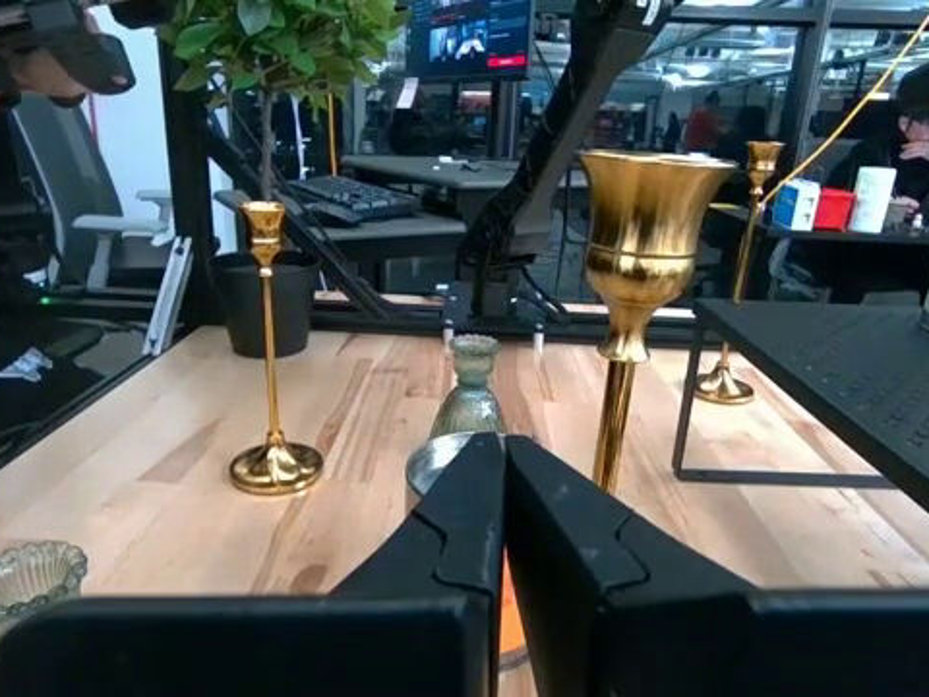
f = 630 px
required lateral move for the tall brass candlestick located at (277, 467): left
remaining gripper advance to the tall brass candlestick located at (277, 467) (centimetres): 30
